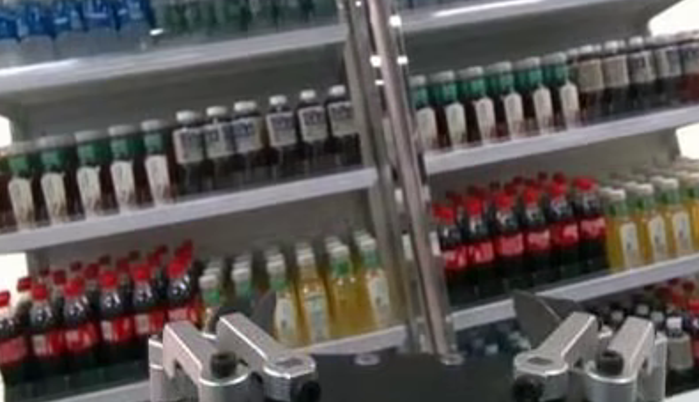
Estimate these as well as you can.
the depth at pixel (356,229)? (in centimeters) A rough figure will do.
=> Approximately 164 cm.
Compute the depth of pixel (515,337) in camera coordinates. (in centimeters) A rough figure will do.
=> Approximately 146 cm.
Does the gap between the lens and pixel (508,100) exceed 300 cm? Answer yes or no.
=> no
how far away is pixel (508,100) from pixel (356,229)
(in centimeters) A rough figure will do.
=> Around 55 cm.
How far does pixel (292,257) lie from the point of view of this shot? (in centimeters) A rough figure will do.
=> Estimated at 139 cm.
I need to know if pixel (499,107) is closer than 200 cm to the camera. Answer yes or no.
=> yes
